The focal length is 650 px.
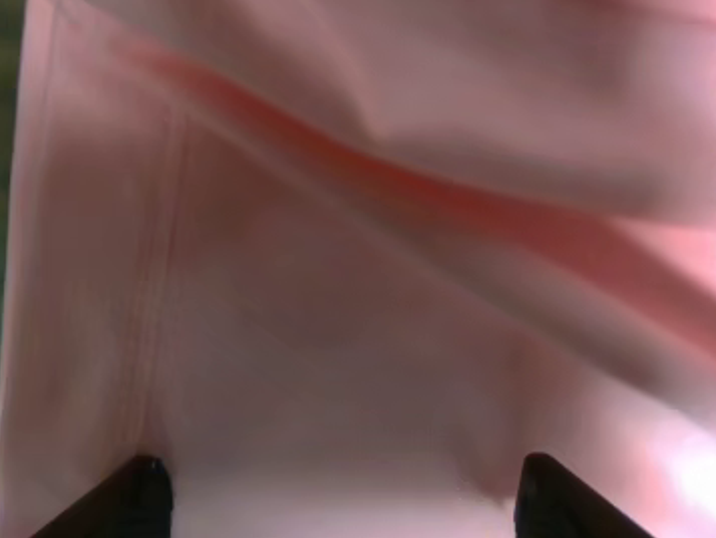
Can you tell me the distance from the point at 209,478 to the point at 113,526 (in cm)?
2.4

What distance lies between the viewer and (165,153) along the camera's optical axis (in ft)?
0.290

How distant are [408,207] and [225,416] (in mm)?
40

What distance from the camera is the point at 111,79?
0.283 ft

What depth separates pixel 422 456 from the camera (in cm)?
9.8

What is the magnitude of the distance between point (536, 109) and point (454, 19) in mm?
17

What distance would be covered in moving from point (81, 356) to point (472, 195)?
6.0 centimetres

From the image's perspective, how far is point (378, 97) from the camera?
0.292ft

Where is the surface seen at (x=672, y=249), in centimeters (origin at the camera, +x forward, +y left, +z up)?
(9.8, -4.6, 0.3)

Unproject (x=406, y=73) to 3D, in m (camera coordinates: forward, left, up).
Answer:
(0.090, -0.007, 0.027)

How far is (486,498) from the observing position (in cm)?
10.0

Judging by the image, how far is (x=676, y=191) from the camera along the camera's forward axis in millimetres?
97

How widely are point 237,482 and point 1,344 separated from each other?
0.129 ft

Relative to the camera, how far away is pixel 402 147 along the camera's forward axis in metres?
0.091

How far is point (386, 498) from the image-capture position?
0.099 metres

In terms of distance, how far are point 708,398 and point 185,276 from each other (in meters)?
0.081

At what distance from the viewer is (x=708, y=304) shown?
99 mm

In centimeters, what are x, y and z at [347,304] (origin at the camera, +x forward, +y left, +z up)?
(9.4, 0.2, -0.5)
